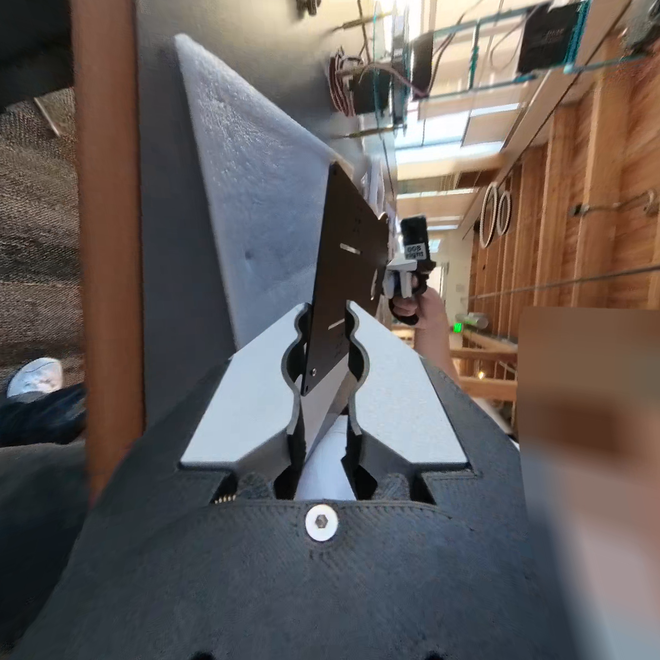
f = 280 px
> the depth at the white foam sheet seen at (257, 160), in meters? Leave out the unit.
0.164
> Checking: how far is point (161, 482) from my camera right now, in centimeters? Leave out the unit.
6.0
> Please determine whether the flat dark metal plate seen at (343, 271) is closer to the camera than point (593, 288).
yes
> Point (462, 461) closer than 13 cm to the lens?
yes
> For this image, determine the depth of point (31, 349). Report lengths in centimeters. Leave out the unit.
76.6
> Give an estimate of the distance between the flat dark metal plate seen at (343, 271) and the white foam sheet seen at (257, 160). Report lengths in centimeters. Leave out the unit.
8.4
